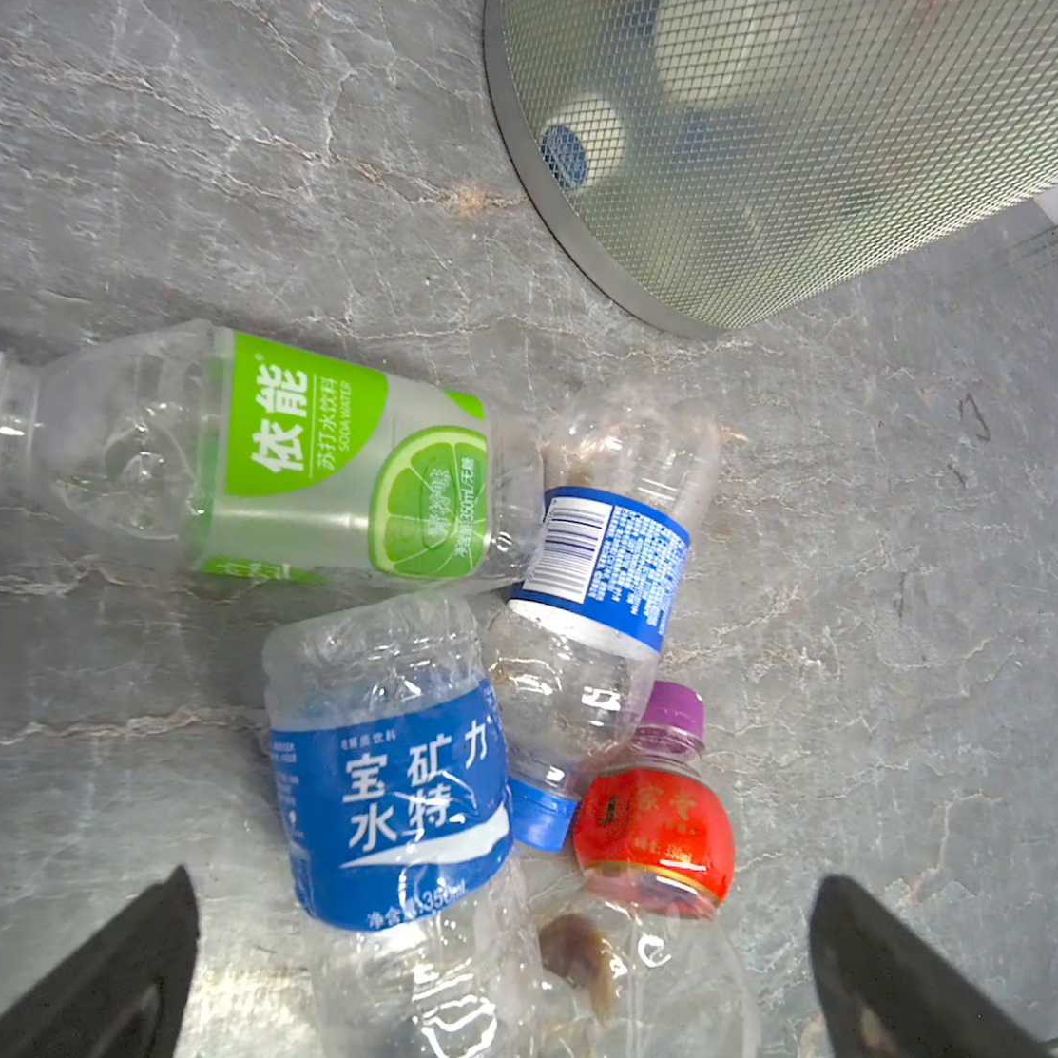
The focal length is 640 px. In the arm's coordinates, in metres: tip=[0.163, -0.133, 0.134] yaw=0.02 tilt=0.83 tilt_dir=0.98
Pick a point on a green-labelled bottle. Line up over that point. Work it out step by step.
Green-labelled bottle: at (313, 458)
Going straight down, the gripper lands at: (311, 830)
Error right in the picture: about -0.005 m
Error up in the picture: about 0.086 m
Picture right, in the arm's axes = (cos(yaw), sin(yaw)) = (cos(0.02), sin(0.02)) = (1.000, 0.020)
Picture up, in the arm's axes = (-sin(yaw), cos(yaw)) = (-0.020, 1.000)
Move = error right * picture right + error up * picture up = -0.005 * (1.000, 0.020) + 0.086 * (-0.020, 1.000) = (-0.007, 0.086) m
New position = tip + move = (0.163, -0.133) + (-0.007, 0.086) = (0.156, -0.047) m
Length of the move = sqrt((-0.007)^2 + 0.086^2) = 0.086 m
Already lined up (within 0.02 m)? 0.086 >= 0.02, so no
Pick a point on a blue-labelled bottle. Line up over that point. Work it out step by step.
Blue-labelled bottle: at (400, 806)
Going straight down, the gripper lands at: (311, 830)
Error right in the picture: about 0.018 m
Error up in the picture: about 0.006 m
Picture right, in the arm's axes = (cos(yaw), sin(yaw)) = (cos(0.02), sin(0.02)) = (1.000, 0.020)
Picture up, in the arm's axes = (-sin(yaw), cos(yaw)) = (-0.020, 1.000)
Move = error right * picture right + error up * picture up = 0.018 * (1.000, 0.020) + 0.006 * (-0.020, 1.000) = (0.018, 0.006) m
New position = tip + move = (0.163, -0.133) + (0.018, 0.006) = (0.181, -0.127) m
Length of the move = sqrt(0.018^2 + 0.006^2) = 0.019 m
Already lined up (within 0.02 m)? 0.019 < 0.02, so yes
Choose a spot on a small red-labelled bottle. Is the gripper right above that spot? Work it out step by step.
Small red-labelled bottle: at (654, 836)
Going straight down, the gripper lands at: (311, 830)
Error right in the picture: about 0.121 m
Error up in the picture: about -0.015 m
Picture right, in the arm's axes = (cos(yaw), sin(yaw)) = (cos(0.02), sin(0.02)) = (1.000, 0.020)
Picture up, in the arm's axes = (-sin(yaw), cos(yaw)) = (-0.020, 1.000)
Move = error right * picture right + error up * picture up = 0.121 * (1.000, 0.020) + (-0.015) * (-0.020, 1.000) = (0.121, -0.013) m
New position = tip + move = (0.163, -0.133) + (0.121, -0.013) = (0.284, -0.146) m
Length of the move = sqrt(0.121^2 + (-0.013)^2) = 0.122 m
Lined up (within 0.02 m)? 0.122 >= 0.02, so no
